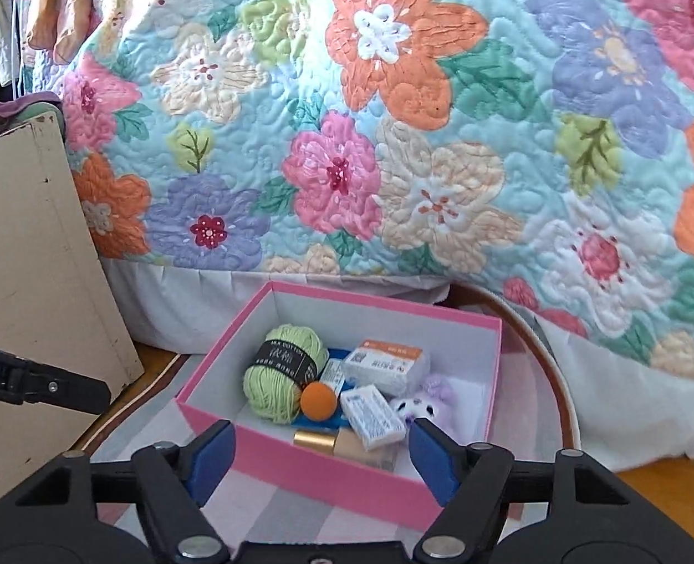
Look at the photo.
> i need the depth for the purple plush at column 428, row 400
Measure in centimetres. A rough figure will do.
Approximately 42 cm.
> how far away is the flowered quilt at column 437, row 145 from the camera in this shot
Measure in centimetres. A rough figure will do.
34 cm, roughly.
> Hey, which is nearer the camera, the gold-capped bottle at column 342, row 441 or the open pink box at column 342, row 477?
The open pink box, I think.
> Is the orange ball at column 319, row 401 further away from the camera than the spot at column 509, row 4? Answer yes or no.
Yes
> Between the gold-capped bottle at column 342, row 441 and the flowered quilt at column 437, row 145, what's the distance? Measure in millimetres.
About 300 mm apart.
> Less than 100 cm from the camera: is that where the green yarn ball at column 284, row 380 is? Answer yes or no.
Yes
